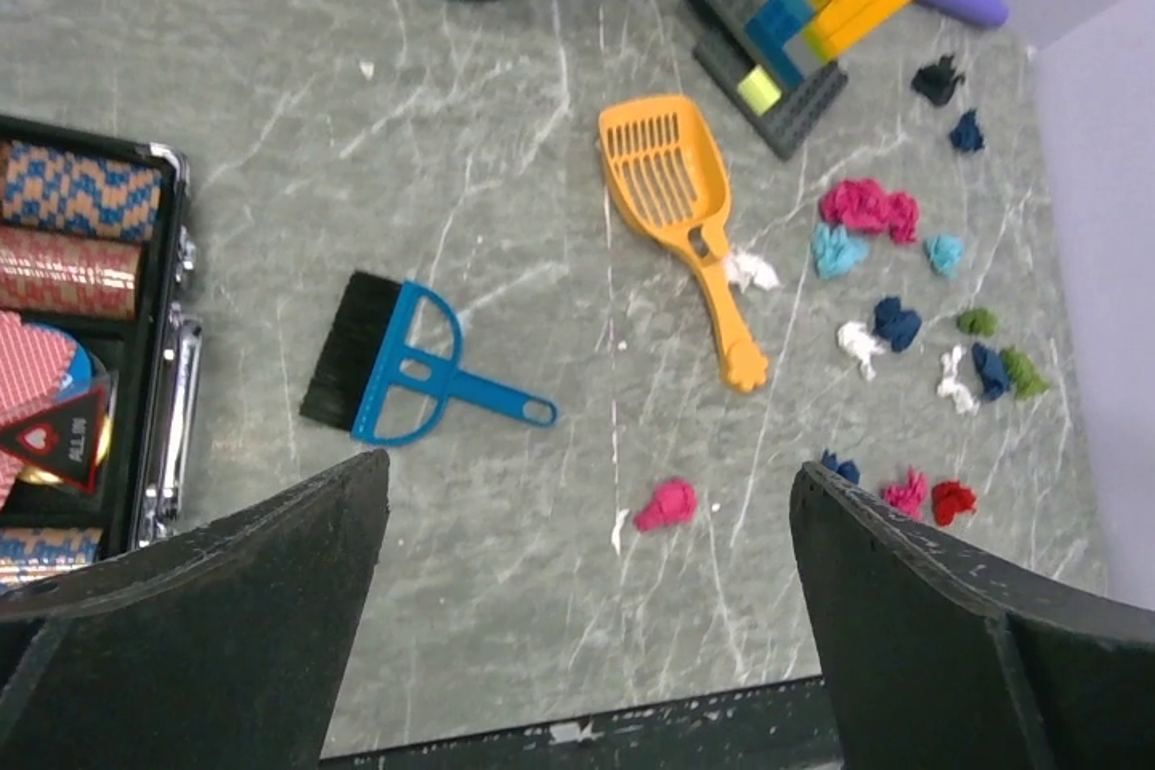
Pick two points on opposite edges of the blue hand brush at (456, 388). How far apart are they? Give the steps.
Physical span ≈ 15.3 cm
Endpoints: (328, 338), (550, 425)
Apparent span = √((550 - 328)² + (425 - 338)²) = 238 px
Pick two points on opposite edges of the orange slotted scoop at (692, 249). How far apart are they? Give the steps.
Physical span ≈ 24.2 cm
Endpoints: (638, 100), (744, 392)
Apparent span = √((744 - 638)² + (392 - 100)²) = 311 px
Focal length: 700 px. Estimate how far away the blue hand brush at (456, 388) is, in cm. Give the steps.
Depth = focal length × physical span / apparent span = 700 × 15.3 / 238 = 45.0 cm
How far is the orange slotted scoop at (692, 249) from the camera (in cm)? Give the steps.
Depth = focal length × physical span / apparent span = 700 × 24.2 / 311 = 54.5 cm
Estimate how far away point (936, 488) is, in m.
0.638
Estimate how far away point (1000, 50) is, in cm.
83.1
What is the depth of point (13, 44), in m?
0.378
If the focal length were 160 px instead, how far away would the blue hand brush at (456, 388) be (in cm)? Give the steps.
Depth = focal length × physical span / apparent span = 160 × 15.3 / 238 = 10.3 cm
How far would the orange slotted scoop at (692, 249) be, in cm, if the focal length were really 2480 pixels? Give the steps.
Depth = focal length × physical span / apparent span = 2480 × 24.2 / 311 = 193.0 cm
